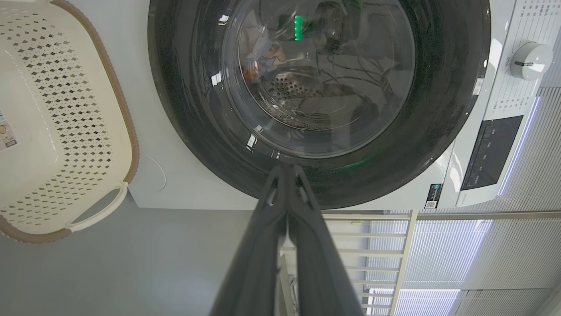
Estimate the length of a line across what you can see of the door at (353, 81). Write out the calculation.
Actual size ≈ 43.3 cm
Endpoints: (154, 81), (475, 81)
Size in pixels = 475 − 154 = 321 px
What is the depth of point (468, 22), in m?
0.279
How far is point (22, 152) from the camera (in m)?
0.349
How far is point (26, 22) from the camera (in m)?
0.306
